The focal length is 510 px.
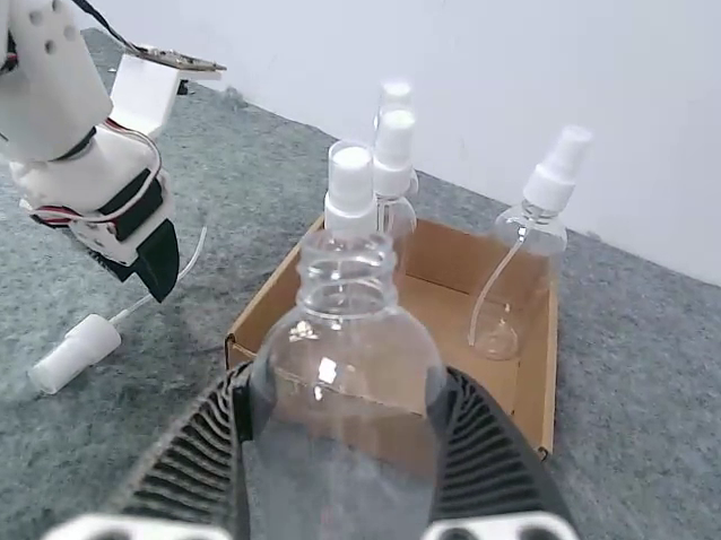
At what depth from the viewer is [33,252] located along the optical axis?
38.7 centimetres

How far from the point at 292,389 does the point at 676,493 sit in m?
0.31

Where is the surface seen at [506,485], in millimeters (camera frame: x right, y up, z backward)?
(25, -37, -88)

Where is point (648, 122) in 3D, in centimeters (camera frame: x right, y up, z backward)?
(25.0, 12.8, -44.0)

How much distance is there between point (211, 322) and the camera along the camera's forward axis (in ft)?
1.18

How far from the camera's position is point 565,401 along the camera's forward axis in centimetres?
35.2

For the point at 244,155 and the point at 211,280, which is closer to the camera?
the point at 211,280

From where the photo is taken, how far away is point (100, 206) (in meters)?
0.27

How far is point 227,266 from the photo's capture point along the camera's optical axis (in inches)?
16.05

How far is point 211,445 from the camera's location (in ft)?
0.32

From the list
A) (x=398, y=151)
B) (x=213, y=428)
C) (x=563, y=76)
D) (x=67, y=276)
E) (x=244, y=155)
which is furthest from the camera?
(x=244, y=155)

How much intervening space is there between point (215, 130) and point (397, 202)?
38.6 cm

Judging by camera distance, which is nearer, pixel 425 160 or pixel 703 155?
pixel 703 155

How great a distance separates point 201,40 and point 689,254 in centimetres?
58.7

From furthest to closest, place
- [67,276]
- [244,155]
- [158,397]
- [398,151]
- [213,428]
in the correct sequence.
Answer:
[244,155] → [67,276] → [158,397] → [398,151] → [213,428]

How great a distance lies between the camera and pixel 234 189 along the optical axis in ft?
1.63

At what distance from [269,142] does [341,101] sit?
0.10m

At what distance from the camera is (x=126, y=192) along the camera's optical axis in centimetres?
27.3

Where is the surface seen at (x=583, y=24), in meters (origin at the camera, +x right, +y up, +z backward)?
(0.186, 0.205, -0.423)

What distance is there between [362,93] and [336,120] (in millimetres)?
50

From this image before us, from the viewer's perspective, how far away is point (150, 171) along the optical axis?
0.28 m

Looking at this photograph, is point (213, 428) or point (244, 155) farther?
point (244, 155)

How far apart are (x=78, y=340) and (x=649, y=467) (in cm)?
36.0
